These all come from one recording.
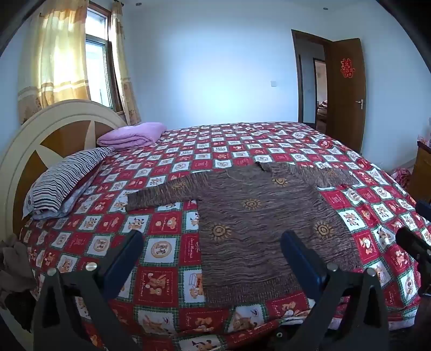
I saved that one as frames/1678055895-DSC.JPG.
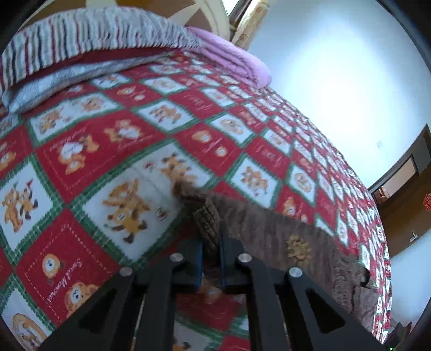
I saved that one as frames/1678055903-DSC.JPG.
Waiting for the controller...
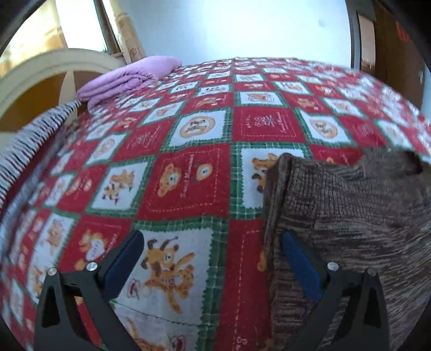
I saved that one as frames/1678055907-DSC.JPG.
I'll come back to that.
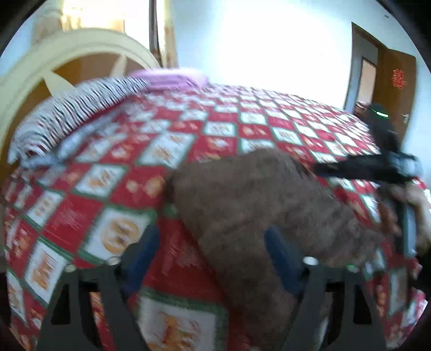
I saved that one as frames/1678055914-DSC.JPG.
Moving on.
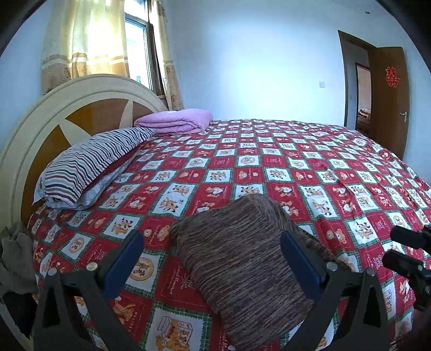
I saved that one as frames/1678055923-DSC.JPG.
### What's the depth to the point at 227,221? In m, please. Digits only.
0.3

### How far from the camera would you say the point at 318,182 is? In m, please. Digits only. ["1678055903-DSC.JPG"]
0.4

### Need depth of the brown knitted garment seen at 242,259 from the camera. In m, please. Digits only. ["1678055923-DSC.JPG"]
0.2

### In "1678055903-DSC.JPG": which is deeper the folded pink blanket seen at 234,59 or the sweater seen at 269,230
folded pink blanket

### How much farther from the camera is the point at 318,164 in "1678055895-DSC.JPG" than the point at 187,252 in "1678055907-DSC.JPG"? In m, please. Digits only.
0.5

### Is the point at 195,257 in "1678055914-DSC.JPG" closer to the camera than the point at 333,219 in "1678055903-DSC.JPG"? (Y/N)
Y

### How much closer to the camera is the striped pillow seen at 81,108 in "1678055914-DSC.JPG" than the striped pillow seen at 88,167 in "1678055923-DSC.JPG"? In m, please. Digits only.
0.1

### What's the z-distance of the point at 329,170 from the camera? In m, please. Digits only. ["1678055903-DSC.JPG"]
0.5

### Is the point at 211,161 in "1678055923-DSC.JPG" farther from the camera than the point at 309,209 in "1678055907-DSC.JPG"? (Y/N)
Y

